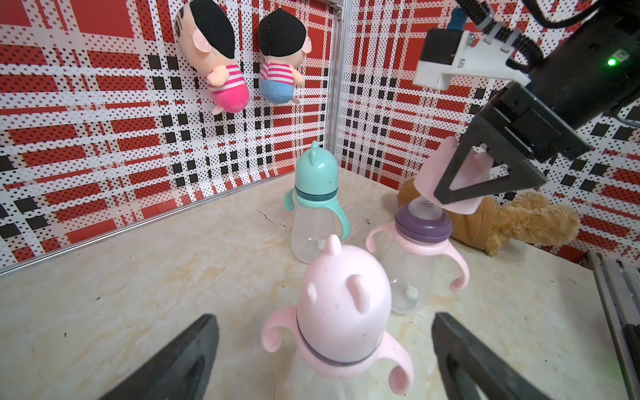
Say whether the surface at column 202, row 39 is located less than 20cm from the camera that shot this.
No.
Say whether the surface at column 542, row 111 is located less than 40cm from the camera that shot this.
Yes.
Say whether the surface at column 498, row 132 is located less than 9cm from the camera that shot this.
No.
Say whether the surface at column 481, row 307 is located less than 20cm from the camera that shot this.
No.
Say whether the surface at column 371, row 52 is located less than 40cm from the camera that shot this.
No.
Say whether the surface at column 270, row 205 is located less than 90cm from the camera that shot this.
Yes.
